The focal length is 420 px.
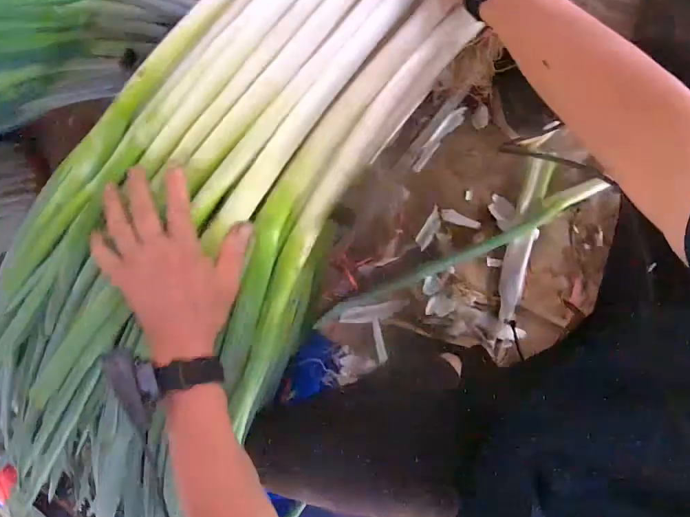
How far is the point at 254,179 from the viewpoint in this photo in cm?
36.7

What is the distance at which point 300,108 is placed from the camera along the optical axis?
35.6cm

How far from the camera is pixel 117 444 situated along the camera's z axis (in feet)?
1.28

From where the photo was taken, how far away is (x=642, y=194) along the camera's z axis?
0.23m

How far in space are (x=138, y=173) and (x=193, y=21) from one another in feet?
0.52

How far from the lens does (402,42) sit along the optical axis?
34.7 cm

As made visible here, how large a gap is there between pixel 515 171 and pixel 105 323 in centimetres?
67.1

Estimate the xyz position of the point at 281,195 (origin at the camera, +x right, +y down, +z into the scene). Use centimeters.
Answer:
(-5.8, -5.6, 37.8)

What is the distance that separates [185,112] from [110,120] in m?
0.10

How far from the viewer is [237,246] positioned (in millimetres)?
381

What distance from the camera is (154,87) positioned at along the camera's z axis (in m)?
0.36

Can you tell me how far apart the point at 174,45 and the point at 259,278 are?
247 mm

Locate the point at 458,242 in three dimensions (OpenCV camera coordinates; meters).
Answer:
(0.208, -0.029, 0.759)

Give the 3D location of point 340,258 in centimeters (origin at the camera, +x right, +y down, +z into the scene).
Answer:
(-0.8, 0.0, 81.2)

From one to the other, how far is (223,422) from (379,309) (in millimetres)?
514

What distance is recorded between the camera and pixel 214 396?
13.22 inches

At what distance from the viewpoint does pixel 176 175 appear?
357mm
